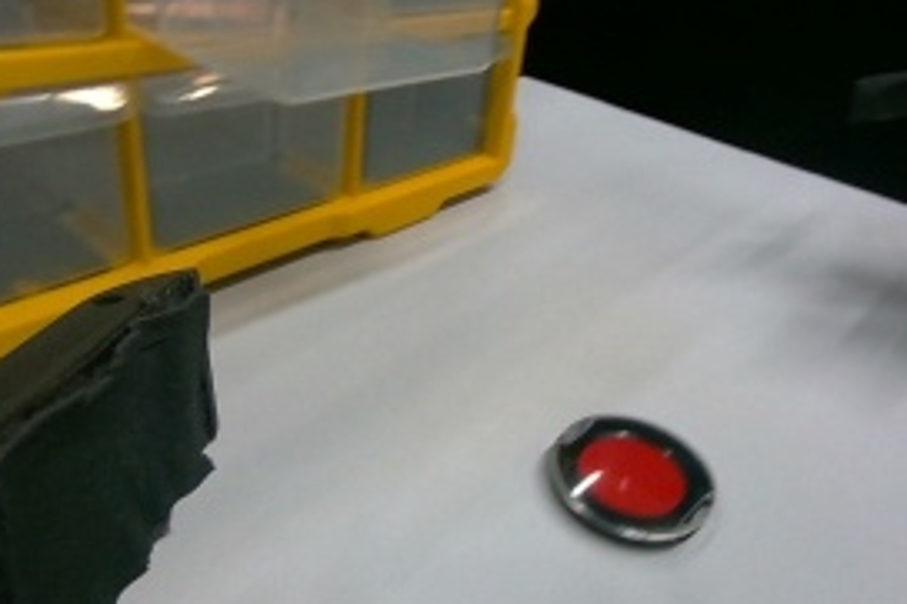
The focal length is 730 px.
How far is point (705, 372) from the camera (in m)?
0.35
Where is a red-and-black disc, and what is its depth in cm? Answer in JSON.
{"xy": [631, 482], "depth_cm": 26.8}
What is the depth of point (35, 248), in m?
0.28
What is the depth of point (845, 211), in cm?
56.2
